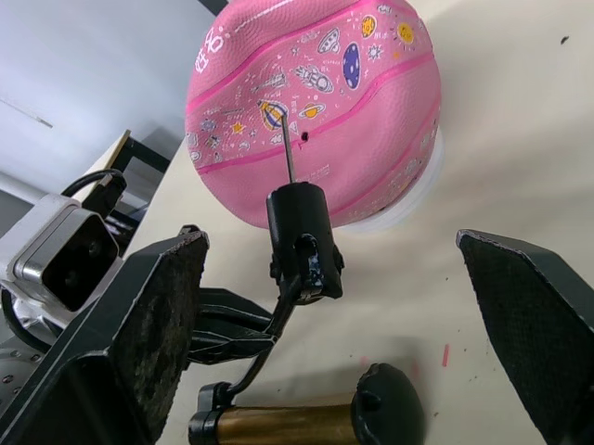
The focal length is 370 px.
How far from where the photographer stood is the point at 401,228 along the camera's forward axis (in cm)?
24.1

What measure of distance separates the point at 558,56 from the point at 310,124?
156 mm

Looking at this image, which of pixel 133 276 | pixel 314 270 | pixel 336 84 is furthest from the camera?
pixel 336 84

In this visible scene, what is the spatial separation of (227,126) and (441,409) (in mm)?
207

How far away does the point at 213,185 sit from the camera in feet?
0.83

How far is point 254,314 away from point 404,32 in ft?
0.50

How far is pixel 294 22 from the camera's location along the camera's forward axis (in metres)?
0.20

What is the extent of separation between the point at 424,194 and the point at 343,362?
0.391 ft

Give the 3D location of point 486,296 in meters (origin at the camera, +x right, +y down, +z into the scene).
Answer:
(0.047, 0.019, 0.090)

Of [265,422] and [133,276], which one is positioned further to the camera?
[265,422]

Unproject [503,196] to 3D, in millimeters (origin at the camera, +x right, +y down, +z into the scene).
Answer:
(112, -13, 198)

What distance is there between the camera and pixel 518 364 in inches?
3.03

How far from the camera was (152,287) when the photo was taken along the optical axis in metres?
0.07

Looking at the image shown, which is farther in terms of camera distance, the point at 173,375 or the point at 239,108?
the point at 239,108

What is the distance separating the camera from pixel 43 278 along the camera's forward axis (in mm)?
156

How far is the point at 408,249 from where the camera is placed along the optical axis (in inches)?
8.95

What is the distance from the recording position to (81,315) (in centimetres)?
6.4

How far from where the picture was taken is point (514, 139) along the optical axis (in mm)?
211

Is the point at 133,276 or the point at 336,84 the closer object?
the point at 133,276

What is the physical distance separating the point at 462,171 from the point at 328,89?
0.10m

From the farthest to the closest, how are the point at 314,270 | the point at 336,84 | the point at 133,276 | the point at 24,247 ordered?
the point at 336,84 → the point at 24,247 → the point at 314,270 → the point at 133,276

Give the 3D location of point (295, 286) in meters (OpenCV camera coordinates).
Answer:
(-0.001, 0.019, 0.104)
